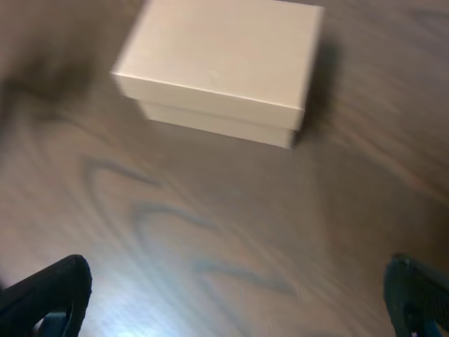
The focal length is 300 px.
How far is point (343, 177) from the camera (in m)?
0.366
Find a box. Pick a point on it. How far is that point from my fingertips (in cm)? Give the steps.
Where the fingertips would meet: pixel (233, 278), depth ≈ 9.5 cm
Box: pixel (214, 65), depth ≈ 30.4 cm
Ahead = object depth - fingertip depth = 30.4 - 9.5 = 20.9 cm
Right of the fingertips ≈ -1.9 cm
Down from the fingertips ≈ -13.7 cm
Total distance = √(ahead² + right² + down²) = √(20.9² + (-1.9)² + (-13.7)²) = 25.1 cm
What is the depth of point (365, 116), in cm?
39.0
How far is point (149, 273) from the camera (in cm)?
34.1
